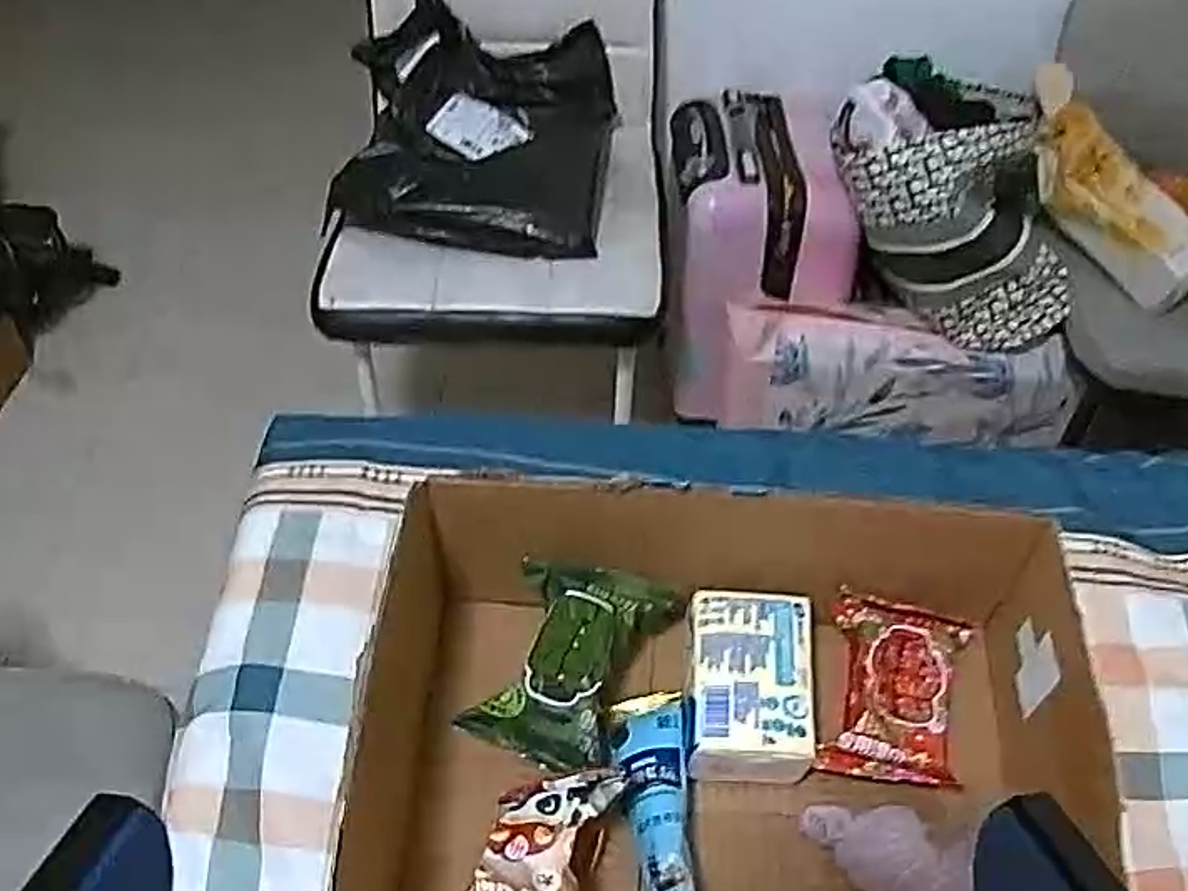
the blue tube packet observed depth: 461 millimetres
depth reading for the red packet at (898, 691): 505 millimetres
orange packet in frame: true
